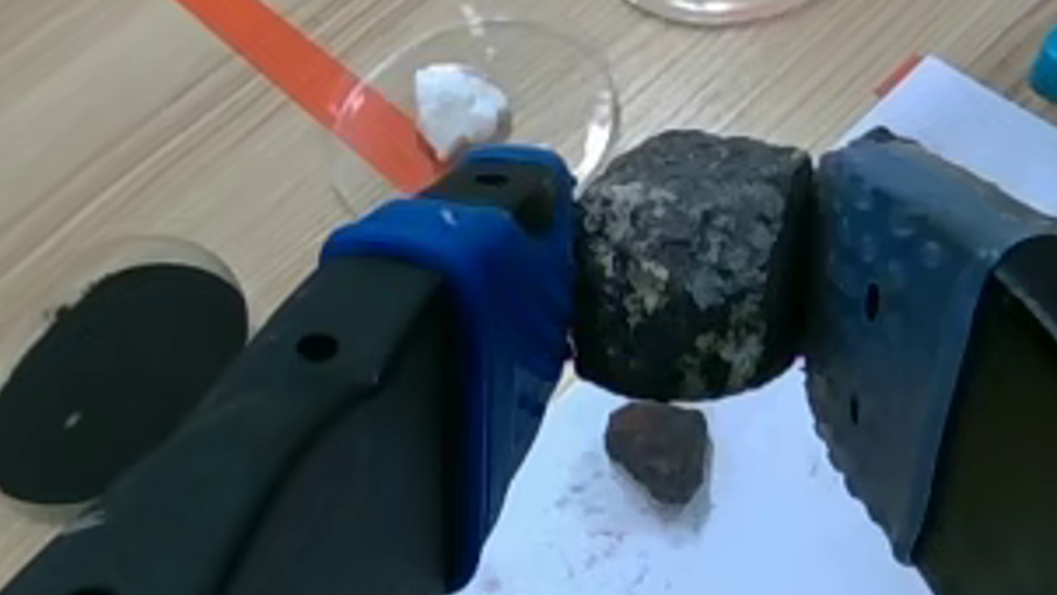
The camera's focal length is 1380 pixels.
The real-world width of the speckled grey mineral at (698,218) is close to twenty-two millimetres.
